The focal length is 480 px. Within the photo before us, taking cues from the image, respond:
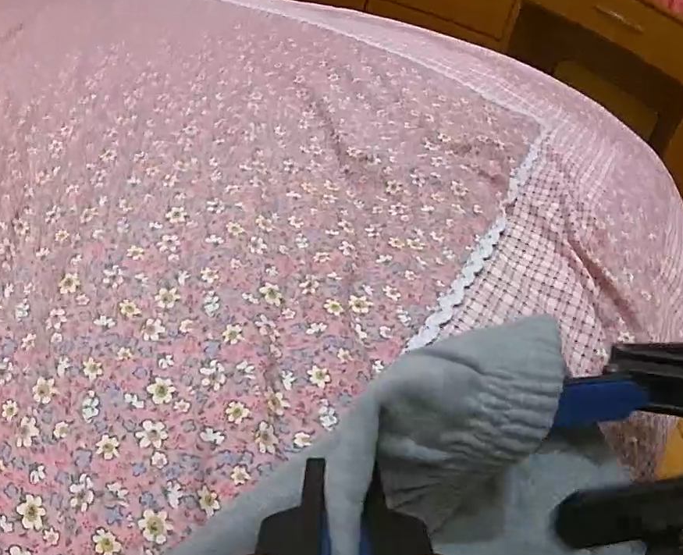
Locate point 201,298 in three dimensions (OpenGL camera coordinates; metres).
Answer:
(-0.064, -0.009, -0.216)

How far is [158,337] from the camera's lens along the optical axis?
0.195 meters

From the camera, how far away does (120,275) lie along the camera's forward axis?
216 millimetres

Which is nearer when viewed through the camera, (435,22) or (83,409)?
(83,409)

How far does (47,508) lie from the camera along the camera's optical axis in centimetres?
13.0

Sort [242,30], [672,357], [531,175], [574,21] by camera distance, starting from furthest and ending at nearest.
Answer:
[574,21]
[242,30]
[531,175]
[672,357]

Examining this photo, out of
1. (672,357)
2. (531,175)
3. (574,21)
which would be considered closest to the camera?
(672,357)

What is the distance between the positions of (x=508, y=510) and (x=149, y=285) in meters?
0.186

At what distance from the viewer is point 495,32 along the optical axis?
4.848 feet

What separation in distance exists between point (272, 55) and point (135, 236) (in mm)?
350

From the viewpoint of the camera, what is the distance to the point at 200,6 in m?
0.689

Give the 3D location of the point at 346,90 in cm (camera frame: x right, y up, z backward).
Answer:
(0.6, 18.1, -44.4)

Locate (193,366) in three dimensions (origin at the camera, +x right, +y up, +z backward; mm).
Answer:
(-60, -35, -188)

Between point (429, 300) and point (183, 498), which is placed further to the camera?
point (429, 300)

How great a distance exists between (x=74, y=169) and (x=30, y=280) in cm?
10.2

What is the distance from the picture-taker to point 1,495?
128 mm

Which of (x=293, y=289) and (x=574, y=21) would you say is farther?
(x=574, y=21)

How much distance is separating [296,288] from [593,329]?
0.183 metres

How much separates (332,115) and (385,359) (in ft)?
0.823

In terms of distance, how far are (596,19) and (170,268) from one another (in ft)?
5.317

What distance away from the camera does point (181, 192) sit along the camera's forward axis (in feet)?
0.894

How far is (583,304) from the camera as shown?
0.928ft

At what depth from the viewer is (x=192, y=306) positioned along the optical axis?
0.211 m
